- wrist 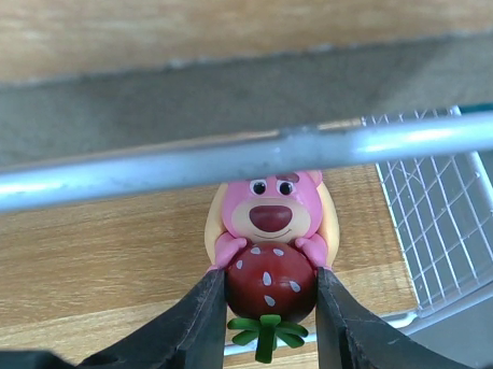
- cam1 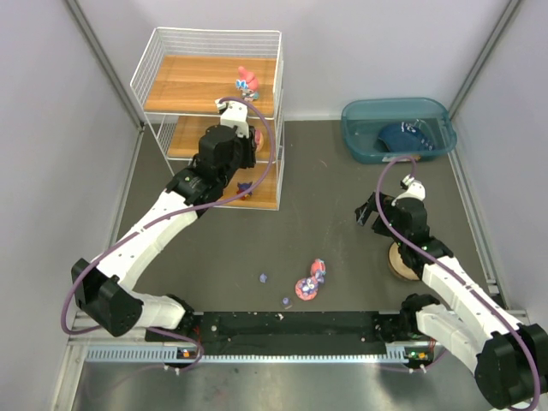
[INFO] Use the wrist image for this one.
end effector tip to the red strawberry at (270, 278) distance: 0.013 m.
